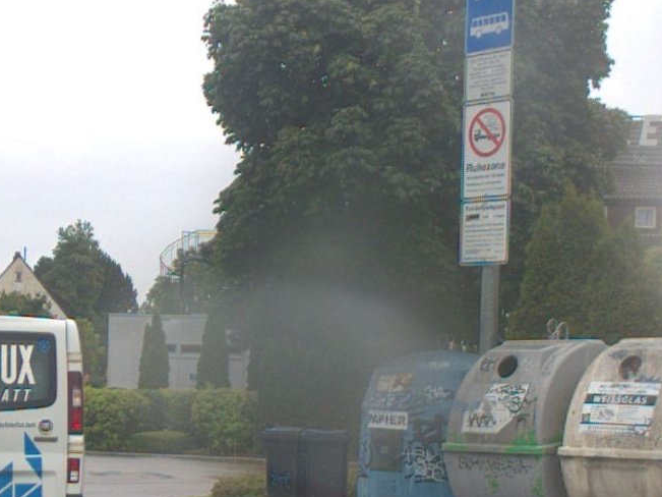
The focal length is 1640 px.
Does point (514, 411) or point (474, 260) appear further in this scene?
point (474, 260)

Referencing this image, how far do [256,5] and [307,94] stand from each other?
3.74 ft

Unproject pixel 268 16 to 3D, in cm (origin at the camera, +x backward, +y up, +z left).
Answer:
(-1851, 244, 70)

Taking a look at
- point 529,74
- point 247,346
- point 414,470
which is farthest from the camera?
point 247,346

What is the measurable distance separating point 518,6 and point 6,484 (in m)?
9.10

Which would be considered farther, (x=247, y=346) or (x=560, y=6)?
(x=247, y=346)

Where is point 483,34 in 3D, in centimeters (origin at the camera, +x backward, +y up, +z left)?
(-1648, 197, -146)

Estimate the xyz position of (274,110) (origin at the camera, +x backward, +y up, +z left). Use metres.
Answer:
(-18.42, 1.46, 0.64)

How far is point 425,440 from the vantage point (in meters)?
14.4

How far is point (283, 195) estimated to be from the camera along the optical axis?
1879 centimetres

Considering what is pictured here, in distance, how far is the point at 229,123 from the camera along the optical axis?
65.2 ft

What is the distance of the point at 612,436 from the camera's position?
12.8 m

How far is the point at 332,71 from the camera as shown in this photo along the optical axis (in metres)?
18.7

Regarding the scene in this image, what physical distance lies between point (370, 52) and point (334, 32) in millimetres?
530

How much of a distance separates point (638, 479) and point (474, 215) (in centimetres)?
434

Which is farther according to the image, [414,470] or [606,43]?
[606,43]

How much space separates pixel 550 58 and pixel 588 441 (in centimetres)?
744

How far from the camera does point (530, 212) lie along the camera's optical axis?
18684 mm

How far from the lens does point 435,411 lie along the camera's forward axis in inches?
568

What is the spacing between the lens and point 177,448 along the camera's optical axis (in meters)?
44.8

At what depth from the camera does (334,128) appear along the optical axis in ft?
60.5

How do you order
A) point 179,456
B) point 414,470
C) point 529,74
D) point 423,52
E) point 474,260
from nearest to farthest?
1. point 414,470
2. point 474,260
3. point 423,52
4. point 529,74
5. point 179,456

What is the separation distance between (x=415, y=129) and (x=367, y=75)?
0.94 meters
